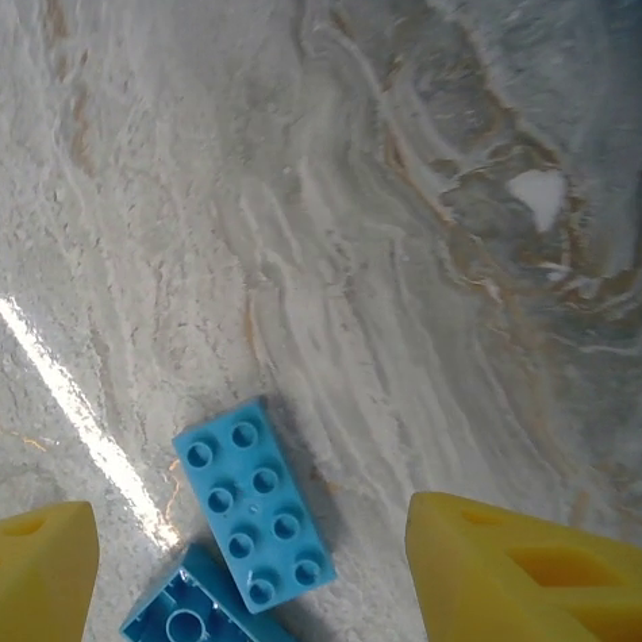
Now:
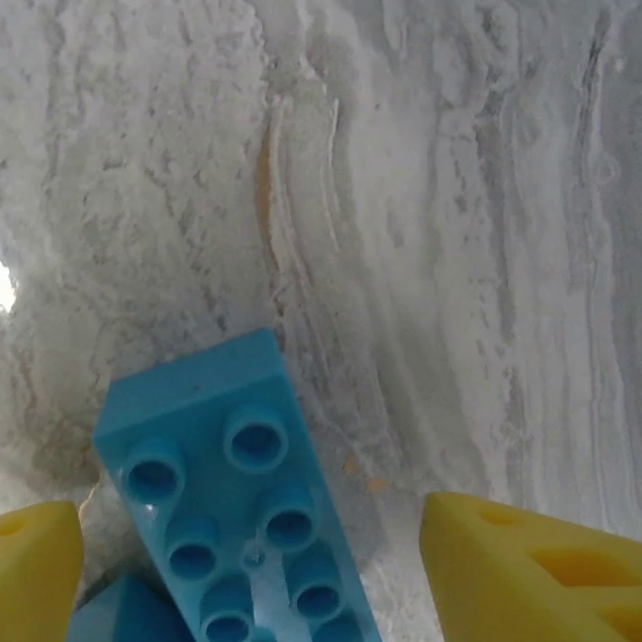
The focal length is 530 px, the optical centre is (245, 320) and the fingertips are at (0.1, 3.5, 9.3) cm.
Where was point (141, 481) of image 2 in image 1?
[193, 459]
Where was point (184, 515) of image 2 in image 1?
[215, 480]
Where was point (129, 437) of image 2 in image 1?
[187, 439]
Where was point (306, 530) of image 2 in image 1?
[274, 485]
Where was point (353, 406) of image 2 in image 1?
[309, 437]
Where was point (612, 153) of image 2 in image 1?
[416, 296]
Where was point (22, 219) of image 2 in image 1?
[143, 351]
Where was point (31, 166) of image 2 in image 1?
[148, 328]
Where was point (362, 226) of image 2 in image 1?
[298, 341]
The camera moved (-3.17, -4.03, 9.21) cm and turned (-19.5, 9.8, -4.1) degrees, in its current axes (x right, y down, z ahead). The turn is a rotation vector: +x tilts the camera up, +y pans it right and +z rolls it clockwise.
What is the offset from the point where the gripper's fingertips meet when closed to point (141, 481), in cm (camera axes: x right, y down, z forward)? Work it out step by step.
In image 1: (193, 459)
Lens distortion: small
Without the rotation = (193, 459) rotated by (19.5, -9.8, 4.1) degrees = (98, 269)
Disparity in y = 269 − 481 = -212 px
Pixels from centre = 269 − 320 = -51 px
Depth = (focal length × move down − pixels from centre × move ahead) ÷ disparity = (530 × (-4.03) − (-51) × 9.21) ÷ (-212) = (-2135.9 − (-469.71)) ÷ (-212) = -1666.19 ÷ (-212) = 7.9 cm
Right of the camera = (x − centre x) × depth ÷ focal length = (141 − 245) × 7.9 ÷ 530 = -1.6 cm
Down from the camera = (y − centre y) × depth ÷ focal length = (481 − 320) × 7.9 ÷ 530 = 2.4 cm
From the fingertips = (right, down, depth) − fingertips = (-1.6, 2.4, 7.9) − (0.1, 3.5, 9.3) = (-1.7, -1.1, -1.4) cm
Would closing now pinch that exact spot? maybe
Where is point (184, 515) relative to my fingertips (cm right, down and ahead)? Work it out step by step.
In image 1: (215, 480)
Lens distortion: small
Without the rotation = (215, 480) rotated by (19.5, -9.8, 4.1) degrees = (120, 291)
Disparity in y = 291 − 515 = -224 px
Pixels from centre = 291 − 320 = -29 px
Depth = (focal length × move down − pixels from centre × move ahead) ÷ disparity = (530 × (-4.03) − (-29) × 9.21) ÷ (-224) = (-2135.9 − (-267.09)) ÷ (-224) = -1868.81 ÷ (-224) = 8.3 cm
Right of the camera = (x − centre x) × depth ÷ focal length = (184 − 245) × 8.3 ÷ 530 = -1.0 cm
Down from the camera = (y − centre y) × depth ÷ focal length = (515 − 320) × 8.3 ÷ 530 = 3.1 cm
From the fingertips = (right, down, depth) − fingertips = (-1.0, 3.1, 8.3) − (0.1, 3.5, 9.3) = (-1.1, -0.4, -1.0) cm
Would closing now pinch that exact spot? yes
